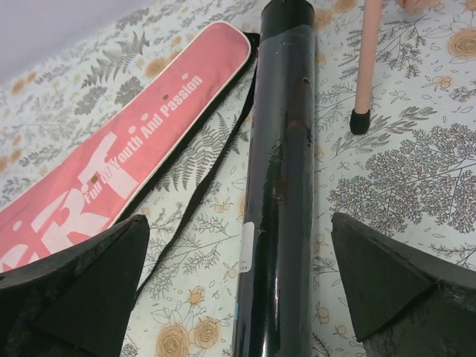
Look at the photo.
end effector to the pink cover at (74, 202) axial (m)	0.18
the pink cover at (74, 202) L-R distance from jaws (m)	0.23 to the left
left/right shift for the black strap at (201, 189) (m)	0.05 to the left
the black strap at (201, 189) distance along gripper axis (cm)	16
